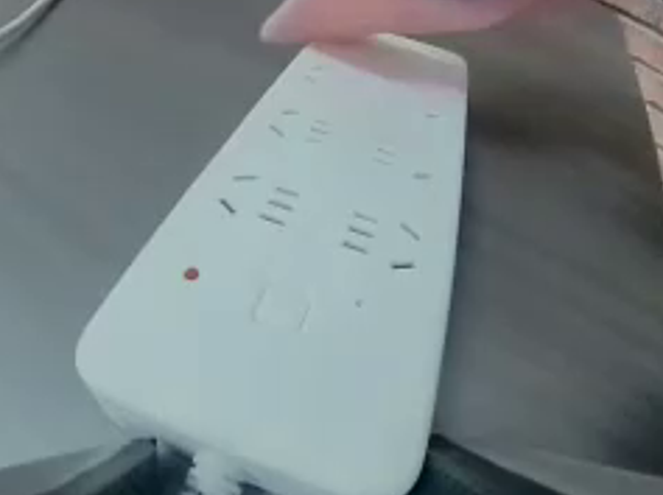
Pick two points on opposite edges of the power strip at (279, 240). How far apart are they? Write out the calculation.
Actual size ≈ 8.5 cm
Endpoints: (179, 200), (449, 308)
Apparent size = √((449 - 179)² + (308 - 200)²) = 291 px
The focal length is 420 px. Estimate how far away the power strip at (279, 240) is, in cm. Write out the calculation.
Distance = focal length · actual size / apparent size = 420 · 8.5 / 291 = 12.3 cm
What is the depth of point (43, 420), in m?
0.107
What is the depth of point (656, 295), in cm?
15.8
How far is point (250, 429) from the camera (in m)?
0.087
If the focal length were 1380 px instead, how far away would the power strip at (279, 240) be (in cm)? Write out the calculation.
Distance = focal length · actual size / apparent size = 1380 · 8.5 / 291 = 40.3 cm
